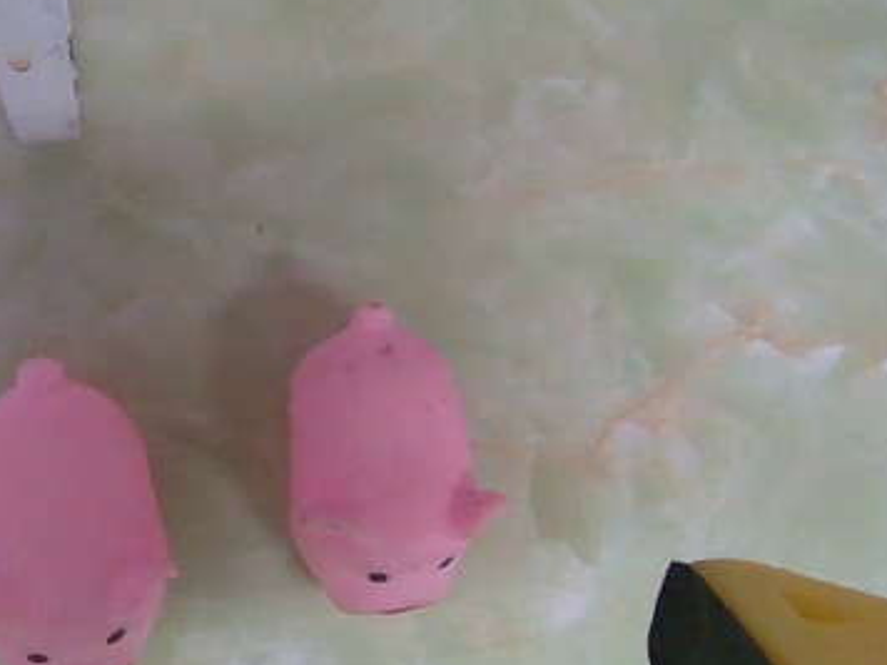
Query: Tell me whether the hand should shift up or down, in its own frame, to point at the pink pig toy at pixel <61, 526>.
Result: down
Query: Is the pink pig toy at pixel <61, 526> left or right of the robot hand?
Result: left
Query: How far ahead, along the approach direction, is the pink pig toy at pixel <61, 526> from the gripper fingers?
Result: 3.3 cm
